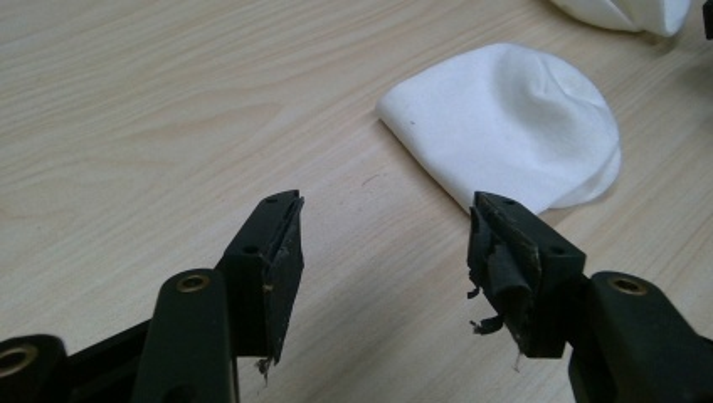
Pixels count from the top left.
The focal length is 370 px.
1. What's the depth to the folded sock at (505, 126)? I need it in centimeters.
16.0 centimeters
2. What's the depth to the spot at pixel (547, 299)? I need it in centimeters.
7.2 centimeters
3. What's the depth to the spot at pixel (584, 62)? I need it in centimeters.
20.8 centimeters
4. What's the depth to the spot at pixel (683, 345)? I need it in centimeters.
5.5 centimeters
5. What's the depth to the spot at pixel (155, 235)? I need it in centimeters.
13.6 centimeters
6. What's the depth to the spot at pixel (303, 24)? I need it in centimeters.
20.9 centimeters
